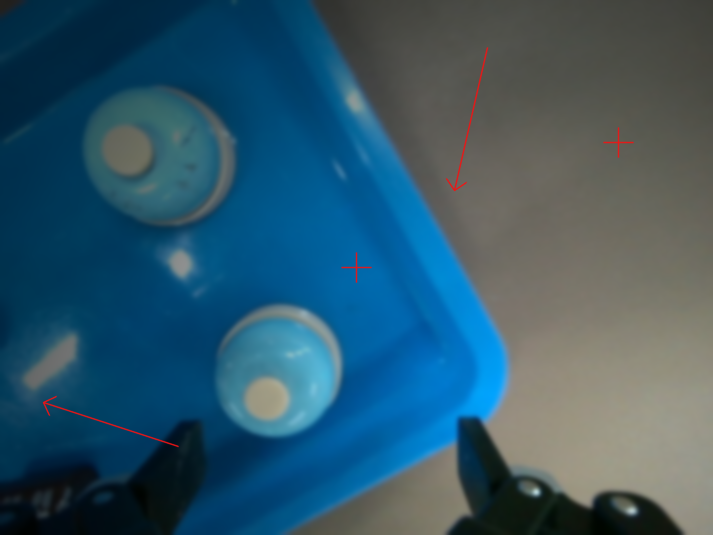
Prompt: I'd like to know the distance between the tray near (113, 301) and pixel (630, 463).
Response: The distance is about 30.1 cm.

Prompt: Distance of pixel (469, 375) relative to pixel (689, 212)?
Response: It comes to 14.5 cm.

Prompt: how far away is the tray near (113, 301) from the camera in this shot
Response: The tray near (113, 301) sits about 22.5 cm away.

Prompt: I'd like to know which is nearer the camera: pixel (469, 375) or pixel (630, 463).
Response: Pixel (469, 375), it seems.

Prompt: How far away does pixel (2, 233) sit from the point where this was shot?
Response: I'd estimate 21.9 cm.

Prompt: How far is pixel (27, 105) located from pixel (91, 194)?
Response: That's roughly 4.8 cm.

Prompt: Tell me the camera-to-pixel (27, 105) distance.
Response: About 20.2 cm.

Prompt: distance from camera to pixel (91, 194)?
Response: Approximately 21.6 cm.

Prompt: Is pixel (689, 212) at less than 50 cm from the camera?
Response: yes

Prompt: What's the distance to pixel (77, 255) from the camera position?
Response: It's about 22.1 cm away.

